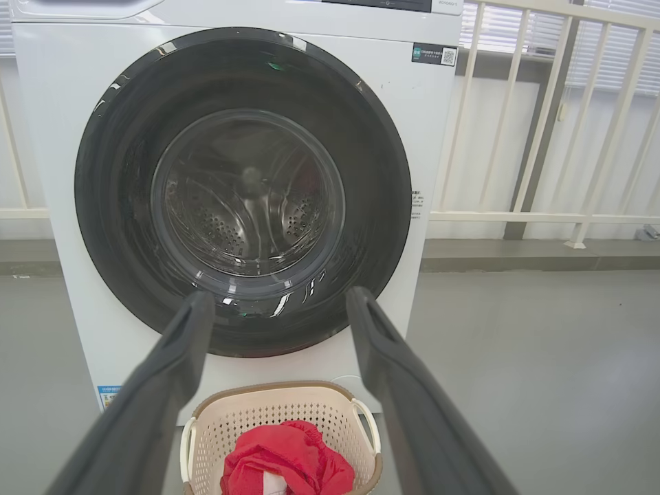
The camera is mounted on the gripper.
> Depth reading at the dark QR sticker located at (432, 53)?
513 mm.
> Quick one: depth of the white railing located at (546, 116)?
1695 mm.
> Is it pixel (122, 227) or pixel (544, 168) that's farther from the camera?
Pixel (544, 168).
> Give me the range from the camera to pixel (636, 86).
1661 mm.
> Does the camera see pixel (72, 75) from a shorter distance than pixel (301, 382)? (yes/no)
Yes.
